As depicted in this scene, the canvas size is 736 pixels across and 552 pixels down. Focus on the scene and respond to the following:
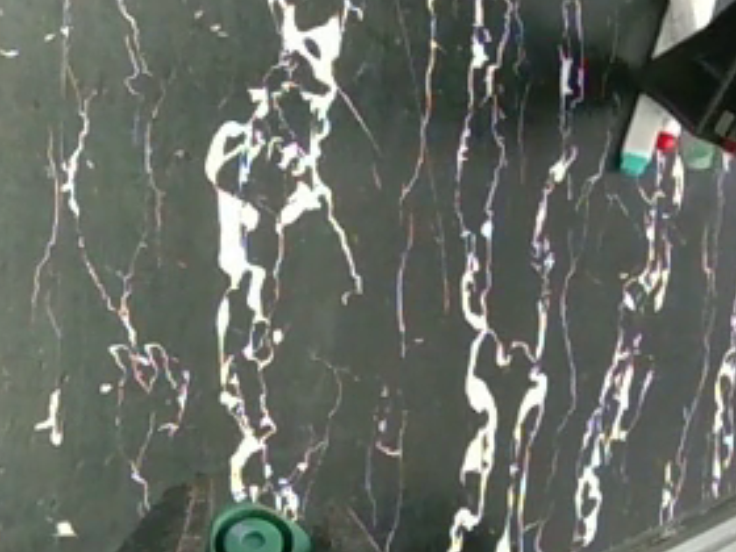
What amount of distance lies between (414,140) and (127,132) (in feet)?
0.436

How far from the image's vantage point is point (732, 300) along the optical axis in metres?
0.672

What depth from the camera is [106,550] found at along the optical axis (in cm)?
33.6

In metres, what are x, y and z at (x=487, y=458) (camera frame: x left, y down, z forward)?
(-0.051, 0.080, 0.495)

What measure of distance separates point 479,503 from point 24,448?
0.244 m

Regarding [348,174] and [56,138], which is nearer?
[56,138]

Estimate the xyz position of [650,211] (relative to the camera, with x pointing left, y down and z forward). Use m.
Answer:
(-0.137, -0.031, 0.575)

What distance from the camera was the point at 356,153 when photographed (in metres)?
0.398

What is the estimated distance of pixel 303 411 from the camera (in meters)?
0.397

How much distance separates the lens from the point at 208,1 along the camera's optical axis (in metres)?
0.338

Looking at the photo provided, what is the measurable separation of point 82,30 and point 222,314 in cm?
10.0

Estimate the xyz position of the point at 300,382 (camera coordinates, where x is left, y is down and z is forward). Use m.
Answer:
(0.024, 0.037, 0.393)

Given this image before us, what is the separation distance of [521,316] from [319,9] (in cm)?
18.2

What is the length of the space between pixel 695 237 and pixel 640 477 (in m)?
0.131

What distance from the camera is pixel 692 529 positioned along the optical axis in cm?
68.8

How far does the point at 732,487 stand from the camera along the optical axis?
729mm

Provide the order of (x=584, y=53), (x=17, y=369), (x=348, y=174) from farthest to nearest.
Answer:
1. (x=584, y=53)
2. (x=348, y=174)
3. (x=17, y=369)

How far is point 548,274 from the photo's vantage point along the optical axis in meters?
0.510

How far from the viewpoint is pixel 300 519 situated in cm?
40.3

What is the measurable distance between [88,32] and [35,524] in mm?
137

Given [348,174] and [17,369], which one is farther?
[348,174]

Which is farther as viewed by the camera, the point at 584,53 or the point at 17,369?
the point at 584,53

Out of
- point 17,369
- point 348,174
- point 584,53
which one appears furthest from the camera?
point 584,53
